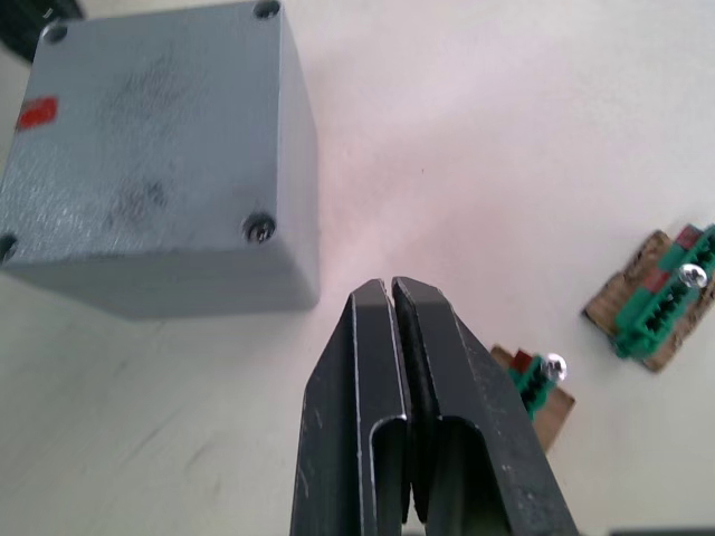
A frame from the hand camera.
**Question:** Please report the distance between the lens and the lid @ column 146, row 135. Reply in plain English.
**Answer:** The depth of the lid @ column 146, row 135 is 10.9cm.

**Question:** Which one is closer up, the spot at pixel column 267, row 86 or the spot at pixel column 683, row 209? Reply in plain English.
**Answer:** Out of the spot at pixel column 267, row 86 and the spot at pixel column 683, row 209, closest to the camera is the spot at pixel column 267, row 86.

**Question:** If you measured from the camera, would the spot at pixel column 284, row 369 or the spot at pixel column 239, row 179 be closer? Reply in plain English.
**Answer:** From the camera's viewpoint, the closer of the spot at pixel column 284, row 369 and the spot at pixel column 239, row 179 is the spot at pixel column 239, row 179.

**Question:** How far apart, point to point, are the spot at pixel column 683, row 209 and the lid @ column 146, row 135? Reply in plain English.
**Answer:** The lid @ column 146, row 135 lies at a distance from the spot at pixel column 683, row 209 of about 17.2cm.

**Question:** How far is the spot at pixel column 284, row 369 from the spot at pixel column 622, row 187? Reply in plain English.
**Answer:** Going straight from the spot at pixel column 284, row 369 to the spot at pixel column 622, row 187 covers 13.5cm.

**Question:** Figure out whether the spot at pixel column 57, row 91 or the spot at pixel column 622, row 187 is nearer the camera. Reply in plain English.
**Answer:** Of the spot at pixel column 622, row 187 and the spot at pixel column 57, row 91, the one in front from the camera's view is the spot at pixel column 57, row 91.

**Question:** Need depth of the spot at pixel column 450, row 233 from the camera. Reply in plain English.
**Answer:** Along the camera's viewing axis, the spot at pixel column 450, row 233 is 15.5cm out.

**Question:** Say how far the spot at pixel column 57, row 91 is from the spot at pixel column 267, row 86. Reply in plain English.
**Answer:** The distance from the spot at pixel column 57, row 91 to the spot at pixel column 267, row 86 is 5.7cm.

